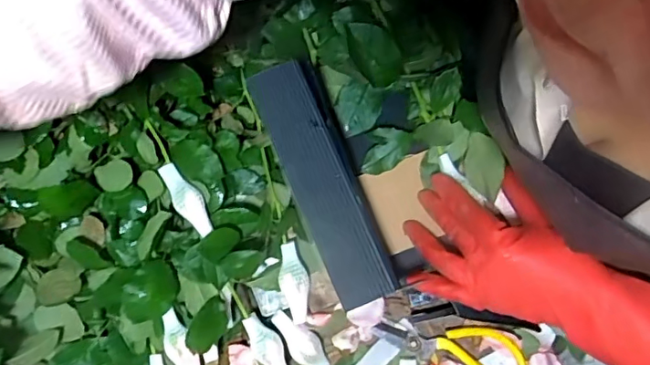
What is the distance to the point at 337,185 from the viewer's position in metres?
0.434

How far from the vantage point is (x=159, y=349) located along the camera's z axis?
54.3 cm

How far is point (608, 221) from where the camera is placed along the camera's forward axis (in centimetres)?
28.3

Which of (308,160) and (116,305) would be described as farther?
(116,305)

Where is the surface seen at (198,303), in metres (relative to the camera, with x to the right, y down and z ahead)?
(-0.131, 0.125, 0.545)

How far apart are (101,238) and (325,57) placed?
295 mm

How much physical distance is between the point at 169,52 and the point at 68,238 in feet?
0.926

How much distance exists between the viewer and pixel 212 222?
0.541 meters

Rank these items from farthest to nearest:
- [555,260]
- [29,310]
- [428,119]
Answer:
1. [29,310]
2. [428,119]
3. [555,260]

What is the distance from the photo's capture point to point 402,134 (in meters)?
0.491

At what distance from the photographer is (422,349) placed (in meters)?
0.587

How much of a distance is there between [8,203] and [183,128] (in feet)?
0.647

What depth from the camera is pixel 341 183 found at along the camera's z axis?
0.435 meters

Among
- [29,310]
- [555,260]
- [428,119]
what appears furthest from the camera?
[29,310]

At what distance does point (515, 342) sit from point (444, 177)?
23.8 cm

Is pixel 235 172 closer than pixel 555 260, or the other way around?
pixel 555 260

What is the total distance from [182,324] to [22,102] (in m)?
0.283

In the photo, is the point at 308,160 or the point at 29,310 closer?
the point at 308,160

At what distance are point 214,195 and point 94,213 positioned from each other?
0.122 m

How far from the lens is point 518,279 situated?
16.31 inches

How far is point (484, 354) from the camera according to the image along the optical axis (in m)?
0.589

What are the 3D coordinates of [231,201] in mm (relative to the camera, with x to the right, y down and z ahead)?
(-104, 21, 587)

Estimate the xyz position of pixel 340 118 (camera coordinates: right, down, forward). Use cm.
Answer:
(1.5, -6.2, 50.7)
